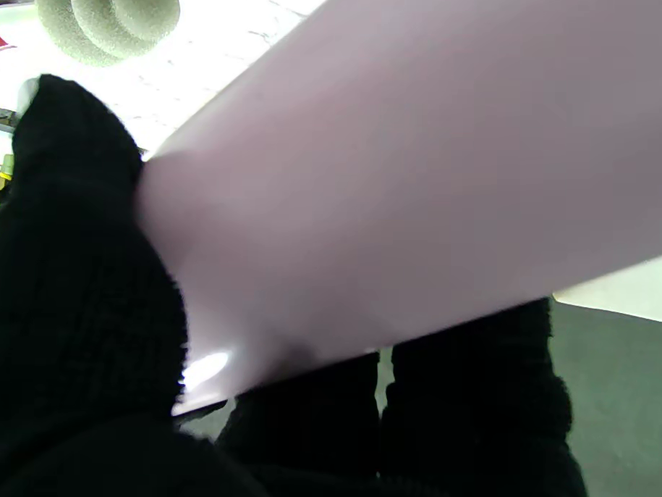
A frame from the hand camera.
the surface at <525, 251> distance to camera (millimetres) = 67
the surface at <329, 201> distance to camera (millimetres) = 67
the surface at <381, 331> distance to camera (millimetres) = 81
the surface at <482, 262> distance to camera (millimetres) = 69
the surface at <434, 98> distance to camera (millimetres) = 59
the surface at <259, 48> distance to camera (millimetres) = 323
